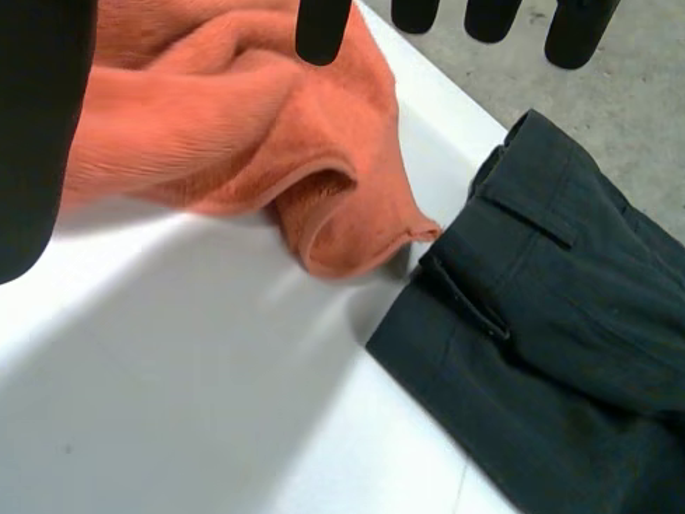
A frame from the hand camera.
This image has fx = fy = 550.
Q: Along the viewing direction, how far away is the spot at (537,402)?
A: About 0.246 metres
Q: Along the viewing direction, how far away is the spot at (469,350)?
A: About 0.251 metres
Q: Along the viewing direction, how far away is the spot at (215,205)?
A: About 0.229 metres
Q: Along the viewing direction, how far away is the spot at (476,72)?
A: About 0.621 metres
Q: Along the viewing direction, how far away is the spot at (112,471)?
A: About 0.156 metres
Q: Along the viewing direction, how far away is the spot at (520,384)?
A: About 0.249 metres
